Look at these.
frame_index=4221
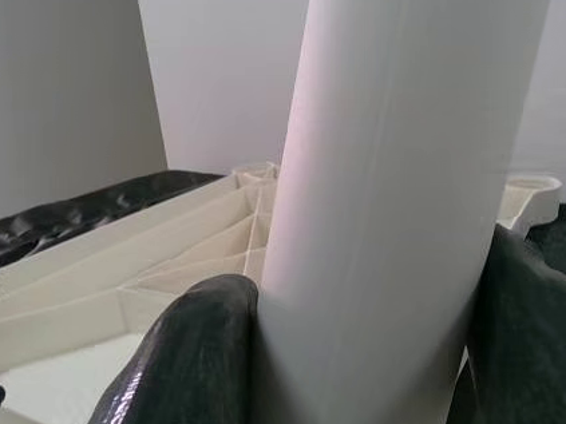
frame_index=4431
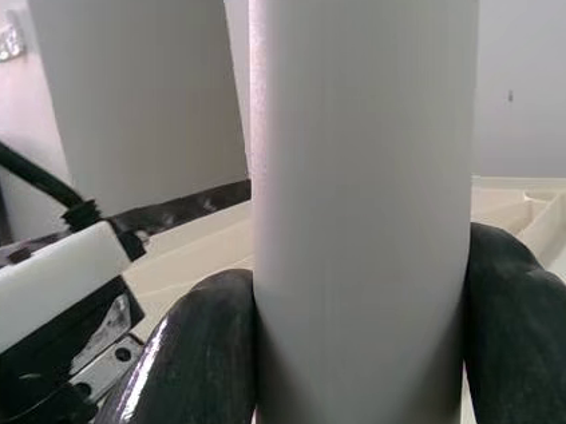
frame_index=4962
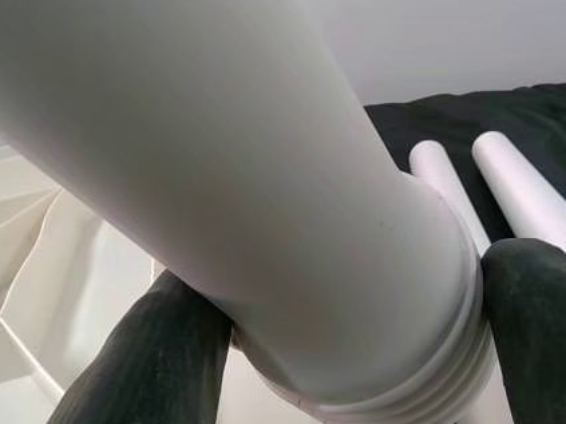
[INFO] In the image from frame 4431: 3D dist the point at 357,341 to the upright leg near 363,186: 2.1 centimeters.
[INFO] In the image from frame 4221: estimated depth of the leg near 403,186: 7.1 centimeters.
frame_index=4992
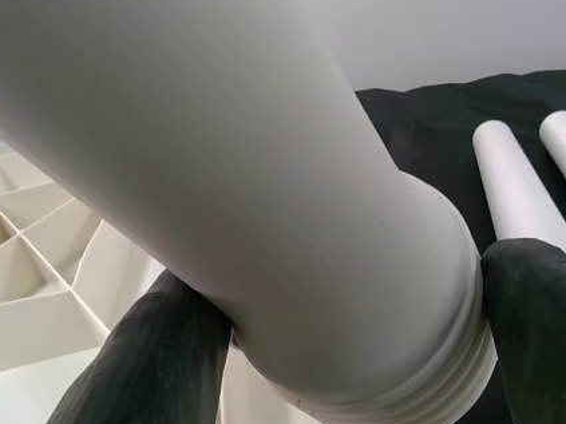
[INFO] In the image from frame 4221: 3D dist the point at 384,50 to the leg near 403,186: 1.8 centimeters.
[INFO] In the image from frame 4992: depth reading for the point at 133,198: 6.3 centimeters.
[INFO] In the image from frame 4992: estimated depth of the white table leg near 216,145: 5.9 centimeters.
